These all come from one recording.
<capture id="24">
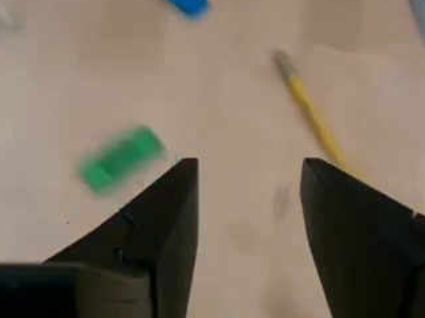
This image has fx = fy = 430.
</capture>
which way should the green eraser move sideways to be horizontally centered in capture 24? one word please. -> Right
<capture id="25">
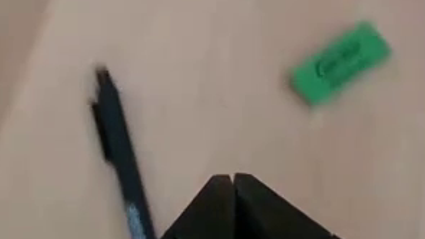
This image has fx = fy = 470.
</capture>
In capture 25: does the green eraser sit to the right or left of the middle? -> Right
